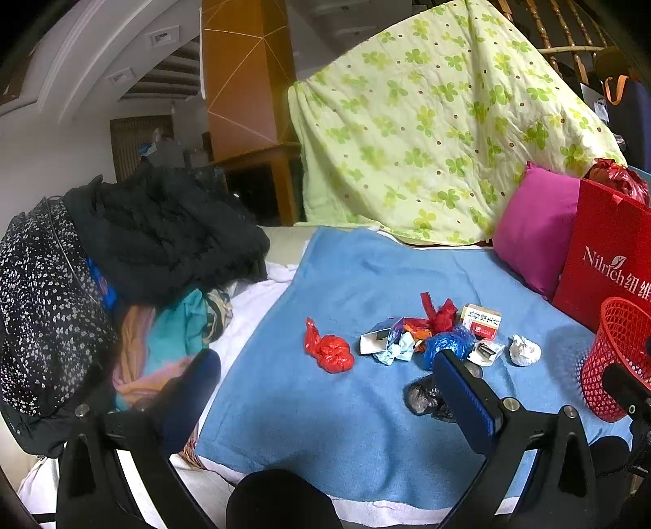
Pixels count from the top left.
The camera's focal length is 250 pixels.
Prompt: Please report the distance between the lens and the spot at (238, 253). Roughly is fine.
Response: 66 cm.

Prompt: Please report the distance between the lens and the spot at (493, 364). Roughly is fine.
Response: 35 cm.

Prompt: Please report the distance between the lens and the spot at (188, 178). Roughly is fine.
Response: 63 cm.

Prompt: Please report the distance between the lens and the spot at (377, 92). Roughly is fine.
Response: 91 cm.

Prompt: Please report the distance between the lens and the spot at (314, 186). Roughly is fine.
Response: 119 cm.

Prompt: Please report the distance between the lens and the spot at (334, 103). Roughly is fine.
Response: 98 cm.

